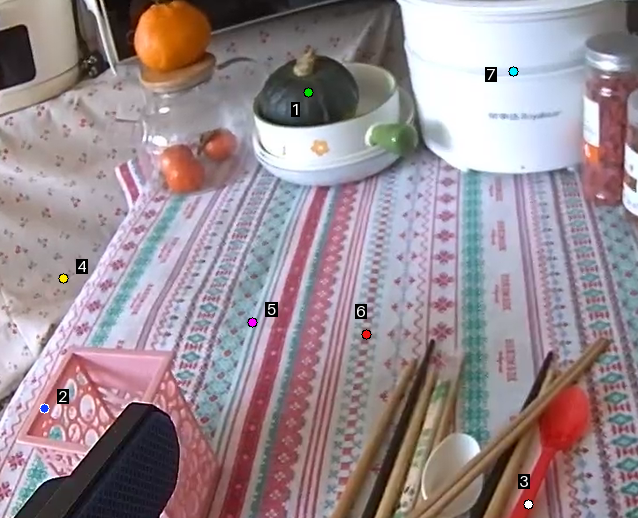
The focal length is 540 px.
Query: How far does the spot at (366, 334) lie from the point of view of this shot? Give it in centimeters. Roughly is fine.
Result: 50
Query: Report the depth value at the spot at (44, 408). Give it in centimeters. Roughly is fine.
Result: 35
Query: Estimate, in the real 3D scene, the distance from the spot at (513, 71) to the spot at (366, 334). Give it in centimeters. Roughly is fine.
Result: 26
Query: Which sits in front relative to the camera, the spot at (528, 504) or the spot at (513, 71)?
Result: spot at (528, 504)
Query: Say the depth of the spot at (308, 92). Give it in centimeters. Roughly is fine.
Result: 64
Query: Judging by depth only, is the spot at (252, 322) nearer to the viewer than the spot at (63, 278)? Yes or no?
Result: Yes.
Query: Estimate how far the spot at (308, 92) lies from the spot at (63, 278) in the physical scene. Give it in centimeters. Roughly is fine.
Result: 50
